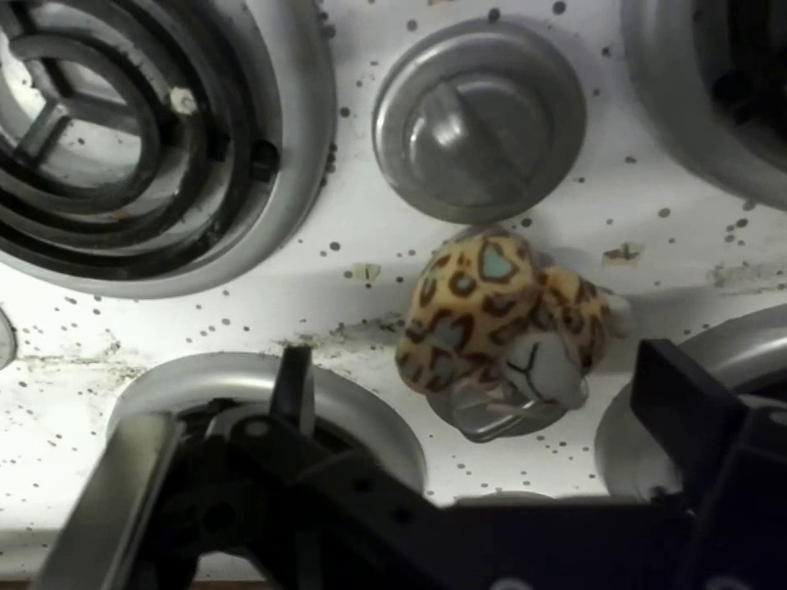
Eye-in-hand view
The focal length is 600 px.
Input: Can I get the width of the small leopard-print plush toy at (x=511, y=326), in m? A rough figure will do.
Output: 0.05
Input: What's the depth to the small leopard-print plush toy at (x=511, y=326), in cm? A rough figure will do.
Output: 16
